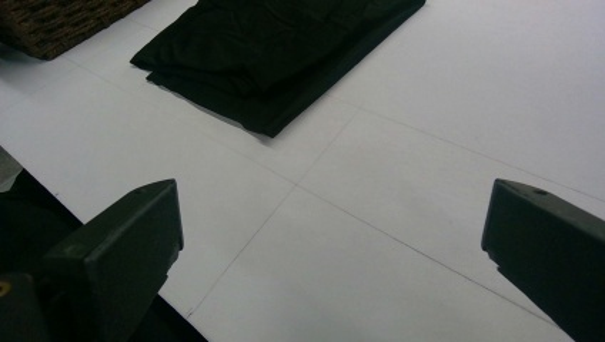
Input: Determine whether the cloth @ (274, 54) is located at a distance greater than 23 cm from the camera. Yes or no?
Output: Yes.
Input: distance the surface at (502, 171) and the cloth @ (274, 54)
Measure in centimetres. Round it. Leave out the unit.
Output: 21
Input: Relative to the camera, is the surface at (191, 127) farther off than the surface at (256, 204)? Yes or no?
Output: Yes.
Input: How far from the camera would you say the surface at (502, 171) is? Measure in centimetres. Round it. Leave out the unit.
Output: 22
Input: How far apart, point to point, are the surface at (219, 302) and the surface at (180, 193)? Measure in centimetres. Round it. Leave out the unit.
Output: 9
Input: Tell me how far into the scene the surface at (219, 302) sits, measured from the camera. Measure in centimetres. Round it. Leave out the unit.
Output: 18
